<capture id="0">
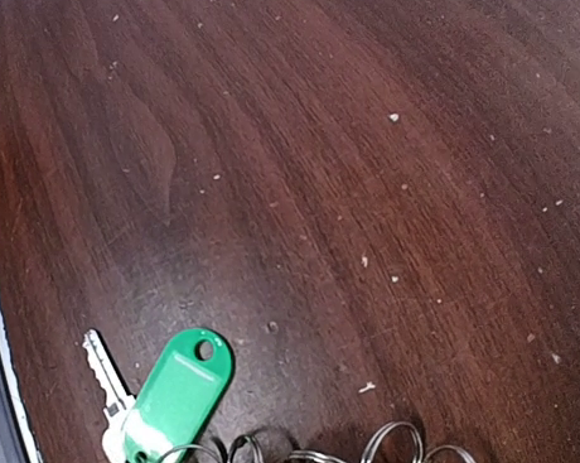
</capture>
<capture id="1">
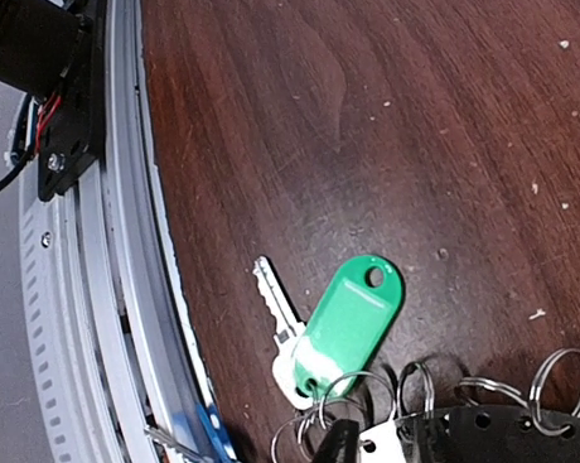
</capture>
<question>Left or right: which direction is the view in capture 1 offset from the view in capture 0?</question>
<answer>left</answer>
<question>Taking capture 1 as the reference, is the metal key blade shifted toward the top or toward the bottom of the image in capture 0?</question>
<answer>toward the bottom</answer>
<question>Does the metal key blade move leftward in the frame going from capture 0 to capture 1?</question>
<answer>no</answer>
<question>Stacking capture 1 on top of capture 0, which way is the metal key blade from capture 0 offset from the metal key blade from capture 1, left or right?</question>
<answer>left</answer>
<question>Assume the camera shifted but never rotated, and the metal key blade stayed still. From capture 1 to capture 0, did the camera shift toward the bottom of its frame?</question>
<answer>no</answer>
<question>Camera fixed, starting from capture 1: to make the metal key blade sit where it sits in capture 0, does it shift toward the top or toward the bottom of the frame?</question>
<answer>toward the bottom</answer>
